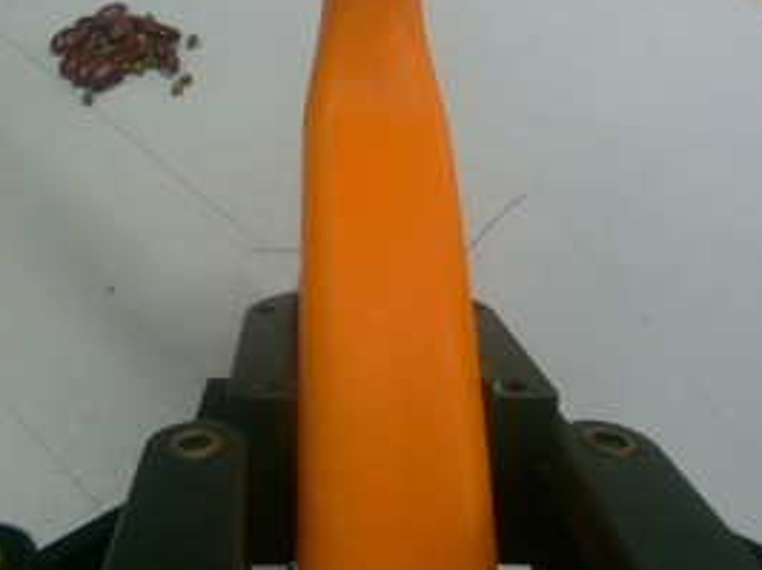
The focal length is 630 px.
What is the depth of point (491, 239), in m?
0.223
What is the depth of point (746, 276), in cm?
22.5
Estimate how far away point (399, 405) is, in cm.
7.5
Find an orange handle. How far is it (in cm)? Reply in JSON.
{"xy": [396, 525], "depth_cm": 7.0}
